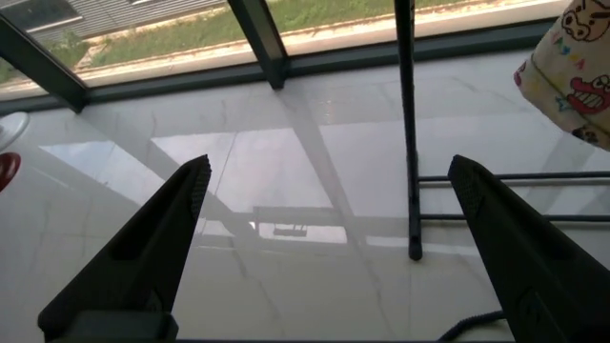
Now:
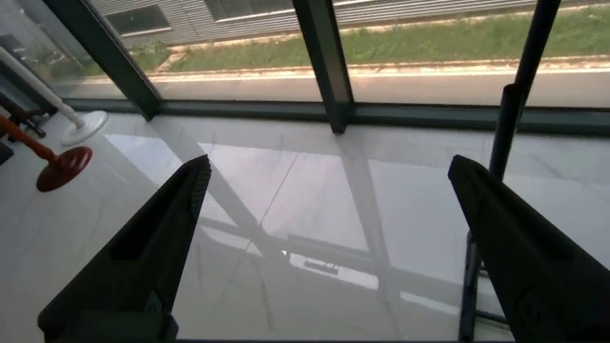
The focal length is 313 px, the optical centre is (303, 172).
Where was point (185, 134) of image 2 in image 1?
[122, 120]
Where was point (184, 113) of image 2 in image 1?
[119, 97]
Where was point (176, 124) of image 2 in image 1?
[110, 111]
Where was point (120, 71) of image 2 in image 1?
[31, 59]
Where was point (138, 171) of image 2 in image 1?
[80, 165]
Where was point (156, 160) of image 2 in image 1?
[98, 150]
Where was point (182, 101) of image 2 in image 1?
[114, 84]
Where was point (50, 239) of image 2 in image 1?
out of view
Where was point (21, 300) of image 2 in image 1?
out of view
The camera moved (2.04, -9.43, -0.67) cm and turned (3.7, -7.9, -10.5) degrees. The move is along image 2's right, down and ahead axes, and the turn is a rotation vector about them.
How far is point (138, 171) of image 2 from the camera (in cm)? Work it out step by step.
Match in image 1: (80, 165)
Lens distortion: small
Corrected for the turn = (80, 165) rotated by (-3.7, 7.9, 10.5) degrees = (143, 151)
Disparity in y = 151 - 171 = -20 px
Pixels from centre = 151 - 172 = -21 px
Depth = (focal length * move down - pixels from centre * move ahead) / disparity = (313 * (-9.43) - (-21) * (-0.67)) / (-20) = (-2951.59 - 14.07) / (-20) = -2965.66 / (-20) = 148.3 cm
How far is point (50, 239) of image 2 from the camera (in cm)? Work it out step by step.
Match in image 1: out of view, so can't triangulate
Depth by eye: about 136.1 cm
